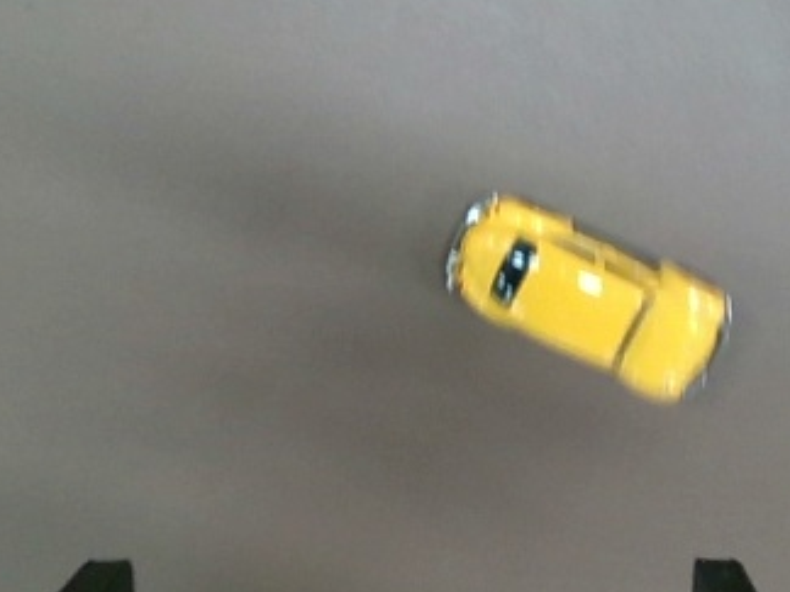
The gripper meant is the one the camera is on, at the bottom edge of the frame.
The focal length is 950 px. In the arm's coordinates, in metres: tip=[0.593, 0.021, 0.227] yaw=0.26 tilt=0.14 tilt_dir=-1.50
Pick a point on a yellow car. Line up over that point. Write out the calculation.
Yellow car: at (640, 320)
Where the gripper would land: (462, 266)
Error right in the image ≈ 0.066 m
Error up in the image ≈ -0.019 m
Image right, in the arm's axes = (cos(yaw), sin(yaw)) = (cos(0.26), sin(0.26)) = (0.966, 0.257)
Image up, in the arm's axes = (-sin(yaw), cos(yaw)) = (-0.257, 0.966)
Move = error right * image right + error up * image up = 0.066 * (0.966, 0.257) + (-0.019) * (-0.257, 0.966) = (0.069, -0.001) m
Target = tip + move = (0.593, 0.021) + (0.069, -0.001) = (0.662, 0.020) m
Length of the move = sqrt(0.069^2 + (-0.001)^2) = 0.069 m
Already lined up (within 0.02 m)? 0.069 >= 0.02, so no
